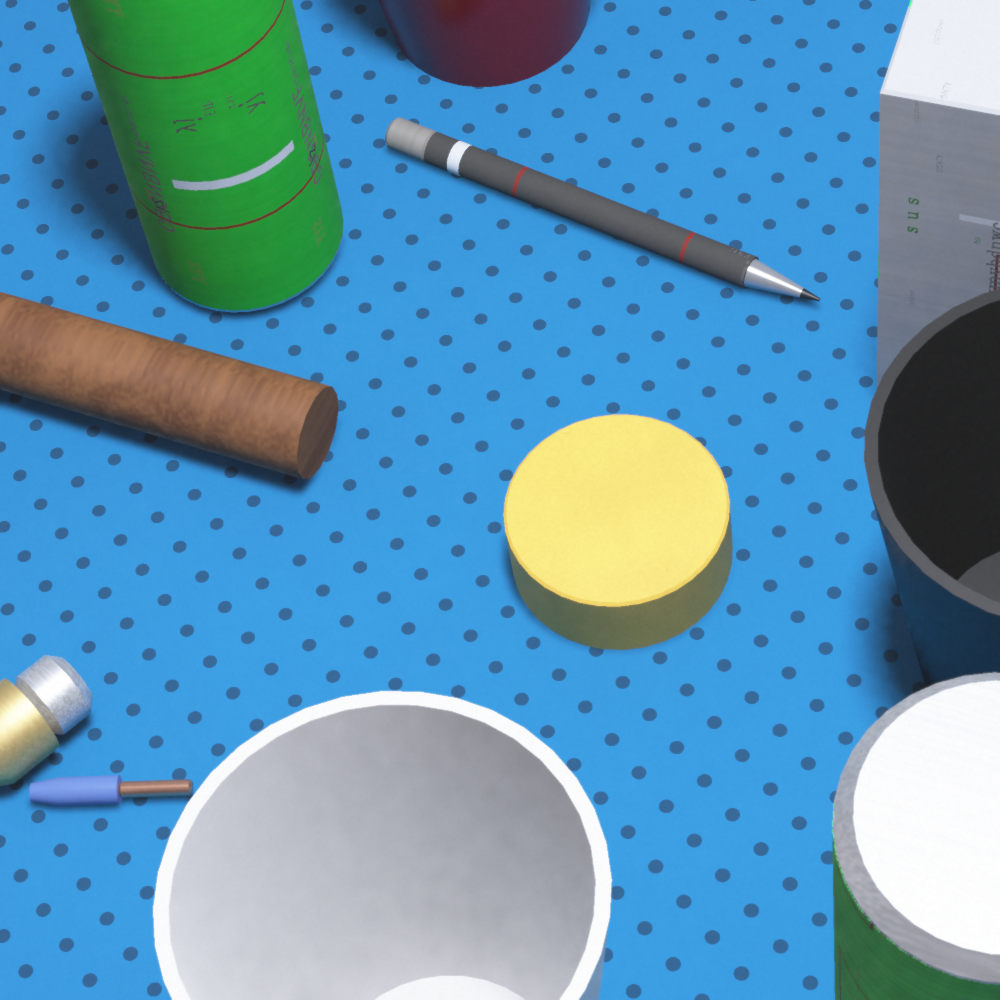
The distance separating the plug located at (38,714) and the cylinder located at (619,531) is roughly 14.8 cm.
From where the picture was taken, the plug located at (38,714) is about 72.1 cm away.
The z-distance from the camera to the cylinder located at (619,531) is 72.8 cm.
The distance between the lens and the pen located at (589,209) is 80.0 cm.
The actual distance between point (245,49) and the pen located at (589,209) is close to 12.2 cm.
